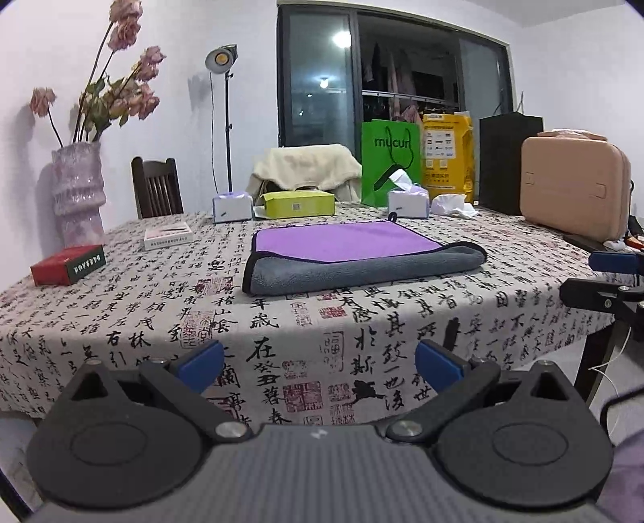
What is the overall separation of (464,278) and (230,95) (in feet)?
7.23

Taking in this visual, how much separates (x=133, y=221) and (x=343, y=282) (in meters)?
0.91

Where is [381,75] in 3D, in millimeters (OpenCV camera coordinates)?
(748, -2335, 3072)

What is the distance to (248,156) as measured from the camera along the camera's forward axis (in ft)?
6.59

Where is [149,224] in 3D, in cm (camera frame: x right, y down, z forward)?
(-50.9, -12.8, 78.9)

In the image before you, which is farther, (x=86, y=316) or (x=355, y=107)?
(x=355, y=107)

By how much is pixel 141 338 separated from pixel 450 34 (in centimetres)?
332.8

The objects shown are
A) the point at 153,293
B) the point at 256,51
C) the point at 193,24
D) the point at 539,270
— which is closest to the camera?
the point at 153,293

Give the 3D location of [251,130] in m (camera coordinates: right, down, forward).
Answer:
(-0.505, -1.019, 2.029)

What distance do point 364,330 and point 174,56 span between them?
1771 millimetres

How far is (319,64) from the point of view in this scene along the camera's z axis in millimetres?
2053

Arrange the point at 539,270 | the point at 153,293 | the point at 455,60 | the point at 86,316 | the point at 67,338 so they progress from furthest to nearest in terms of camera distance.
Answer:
the point at 455,60 > the point at 539,270 > the point at 153,293 > the point at 86,316 > the point at 67,338

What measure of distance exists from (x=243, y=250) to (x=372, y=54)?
3678 millimetres

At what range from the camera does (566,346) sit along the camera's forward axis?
32.8 centimetres

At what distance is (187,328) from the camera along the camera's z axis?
23.9 cm

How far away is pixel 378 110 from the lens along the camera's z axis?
9.980 ft

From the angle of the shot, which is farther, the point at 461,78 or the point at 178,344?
the point at 461,78

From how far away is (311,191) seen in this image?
0.81 m

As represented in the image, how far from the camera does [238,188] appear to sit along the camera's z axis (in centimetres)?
201.5

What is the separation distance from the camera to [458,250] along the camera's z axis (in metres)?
0.36

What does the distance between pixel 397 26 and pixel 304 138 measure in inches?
60.10

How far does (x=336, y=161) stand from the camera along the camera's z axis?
1656 mm
